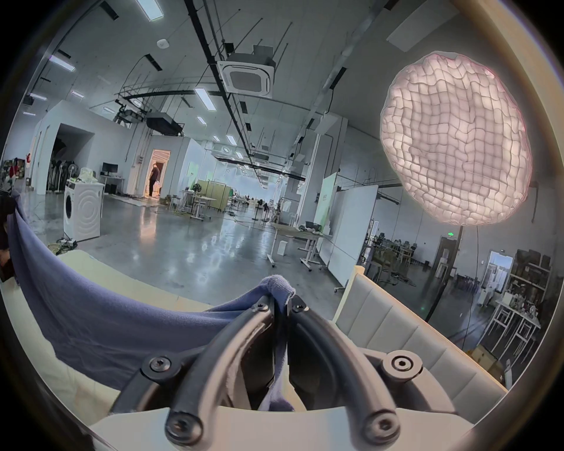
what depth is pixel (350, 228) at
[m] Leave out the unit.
2.82
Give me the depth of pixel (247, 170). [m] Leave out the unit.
6.78
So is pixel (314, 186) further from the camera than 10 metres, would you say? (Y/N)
N
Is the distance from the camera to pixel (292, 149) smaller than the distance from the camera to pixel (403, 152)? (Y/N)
N
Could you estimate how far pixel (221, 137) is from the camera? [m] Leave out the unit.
6.60
